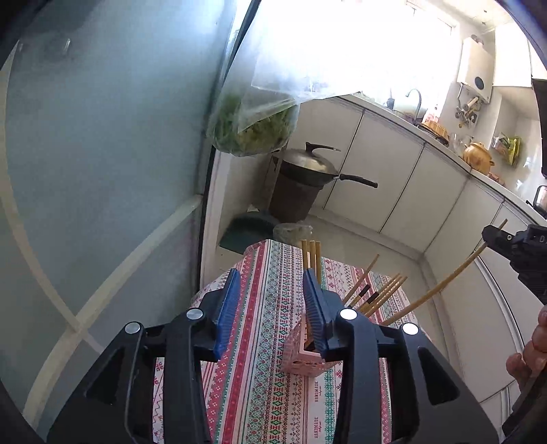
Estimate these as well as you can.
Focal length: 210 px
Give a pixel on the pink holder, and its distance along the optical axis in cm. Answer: x=305, y=355, 24.7 centimetres
